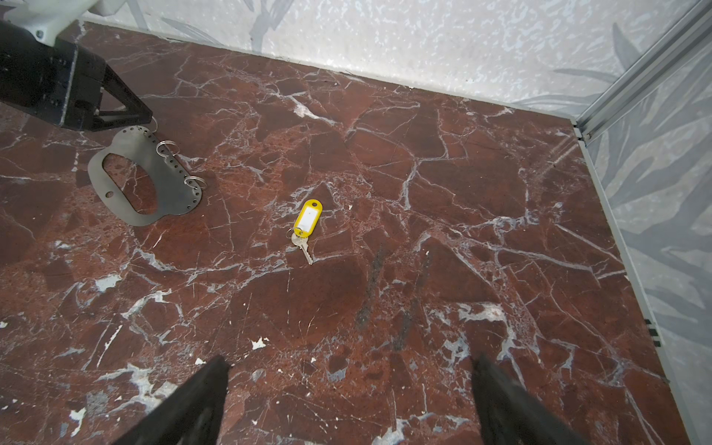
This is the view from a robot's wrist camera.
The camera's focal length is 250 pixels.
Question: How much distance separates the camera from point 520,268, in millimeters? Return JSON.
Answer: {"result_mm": 291}

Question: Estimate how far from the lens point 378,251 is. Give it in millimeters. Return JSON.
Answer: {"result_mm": 283}

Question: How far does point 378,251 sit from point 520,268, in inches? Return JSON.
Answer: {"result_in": 6.6}

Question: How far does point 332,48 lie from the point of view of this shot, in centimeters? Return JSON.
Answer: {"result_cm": 42.8}

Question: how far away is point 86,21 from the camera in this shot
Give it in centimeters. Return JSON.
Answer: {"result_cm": 41.2}

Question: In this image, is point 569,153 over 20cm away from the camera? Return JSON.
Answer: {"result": true}

